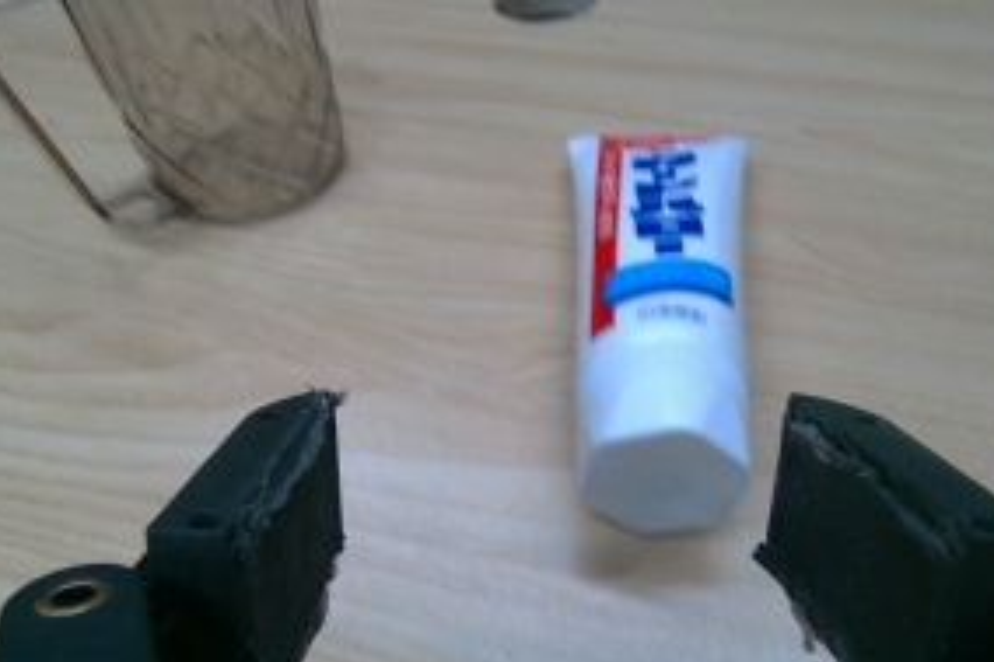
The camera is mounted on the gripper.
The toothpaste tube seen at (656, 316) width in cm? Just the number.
3.7
